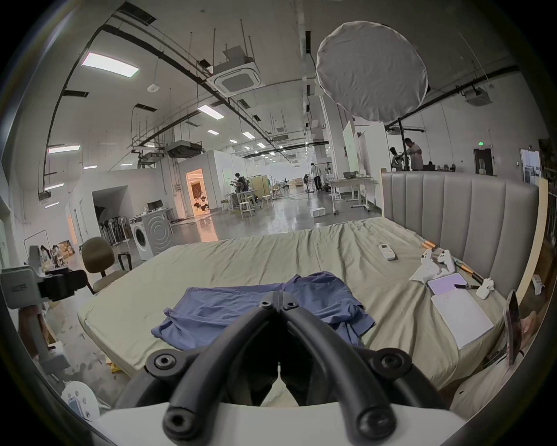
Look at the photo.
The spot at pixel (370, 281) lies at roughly 50 centimeters from the camera.
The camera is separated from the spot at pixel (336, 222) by 294 centimeters.
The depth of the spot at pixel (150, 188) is 625 centimeters.
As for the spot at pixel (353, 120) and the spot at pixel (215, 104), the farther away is the spot at pixel (353, 120).
